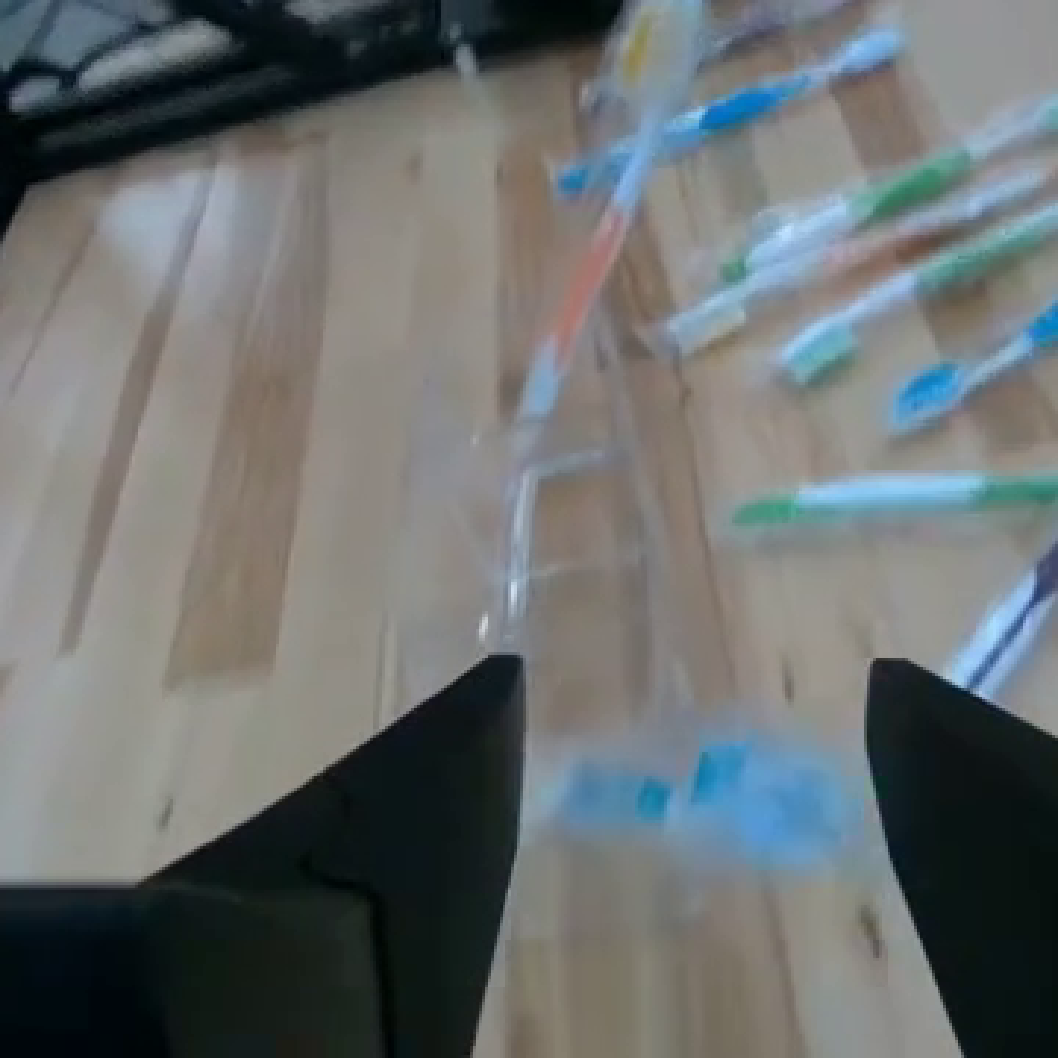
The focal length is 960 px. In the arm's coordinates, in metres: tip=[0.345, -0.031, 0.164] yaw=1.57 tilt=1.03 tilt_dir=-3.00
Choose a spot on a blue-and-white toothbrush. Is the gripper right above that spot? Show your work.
Blue-and-white toothbrush: pixel (936, 392)
Where the gripper would land: (799, 1004)
Offset right in the picture ≈ 0.072 m
Offset up in the picture ≈ 0.191 m
Picture right, in the arm's axes = (cos(yaw), sin(yaw)) = (cos(1.57), sin(1.57)) = (0.001, 1.000)
Picture up, in the arm's axes = (-sin(yaw), cos(yaw)) = (-1.000, 0.001)
Move = offset right · picture right + offset up · picture up = 0.072 · (0.001, 1.000) + 0.191 · (-1.000, 0.001) = (-0.191, 0.072) m
New position = tip + move = (0.345, -0.031) + (-0.191, 0.072) = (0.154, 0.041) m
Distance to move = √((-0.191)² + 0.072²) = 0.204 m
Lined up (within 0.02 m)? 0.204 ≥ 0.02, so no
